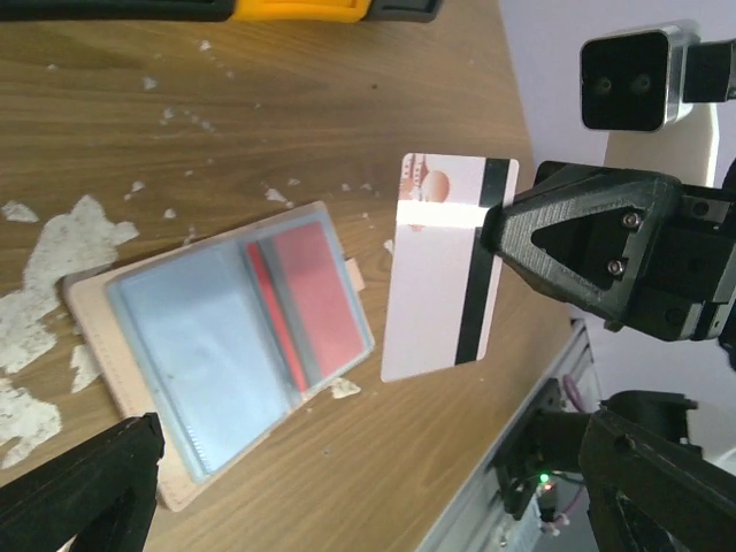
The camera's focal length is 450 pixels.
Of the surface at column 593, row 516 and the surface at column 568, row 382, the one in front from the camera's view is the surface at column 593, row 516.
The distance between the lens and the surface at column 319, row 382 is 25 cm.
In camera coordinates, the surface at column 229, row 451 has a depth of 21 cm.
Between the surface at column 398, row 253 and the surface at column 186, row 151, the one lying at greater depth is the surface at column 186, row 151.
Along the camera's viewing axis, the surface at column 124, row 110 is 20 cm out.
